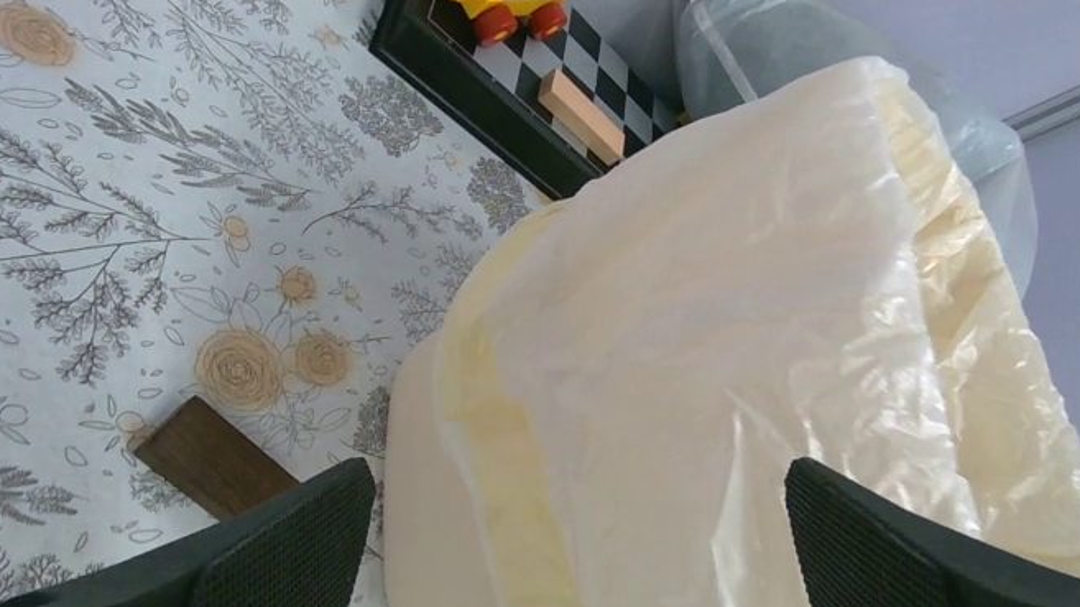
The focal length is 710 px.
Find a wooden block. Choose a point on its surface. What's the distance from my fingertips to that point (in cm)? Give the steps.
Where the fingertips would meet: at (581, 465), depth ≈ 14.9 cm
Wooden block: at (198, 451), depth ≈ 28.0 cm
Forward = object depth − fingertip depth = 28.0 − 14.9 = 13.1 cm
Right of the fingertips ≈ -15.5 cm
Down from the fingertips ≈ 1.1 cm
Straight-line distance = √(forward² + right² + down²) = √(13.1² + (-15.5)² + 1.1²) = 20.3 cm
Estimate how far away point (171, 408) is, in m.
0.29
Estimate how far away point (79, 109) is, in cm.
29.6
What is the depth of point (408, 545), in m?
0.33
